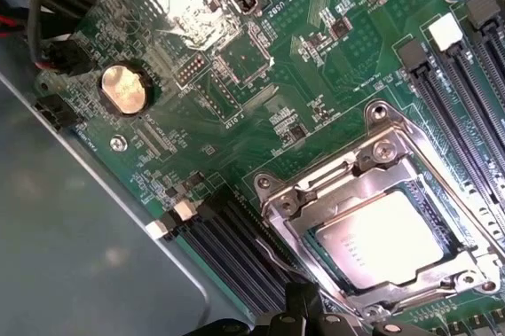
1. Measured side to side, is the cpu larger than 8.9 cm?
no
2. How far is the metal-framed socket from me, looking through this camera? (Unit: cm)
13.3 cm
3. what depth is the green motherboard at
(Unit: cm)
13.4 cm
